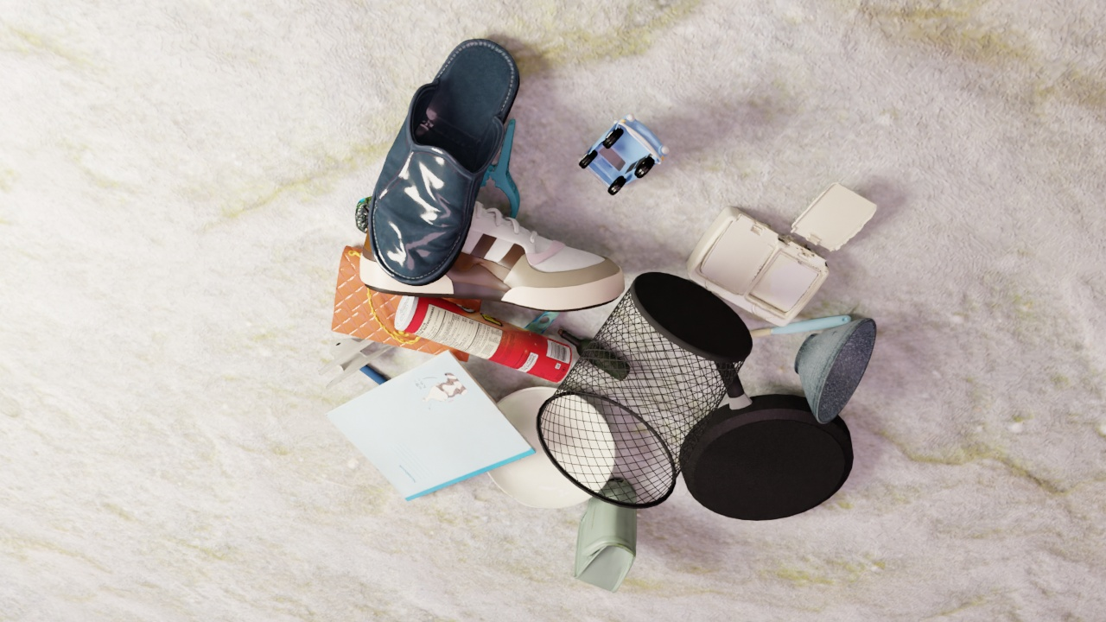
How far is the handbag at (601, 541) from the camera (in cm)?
109.3
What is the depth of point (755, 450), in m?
1.00
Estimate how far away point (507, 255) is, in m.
0.82
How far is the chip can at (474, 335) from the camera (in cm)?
93.9
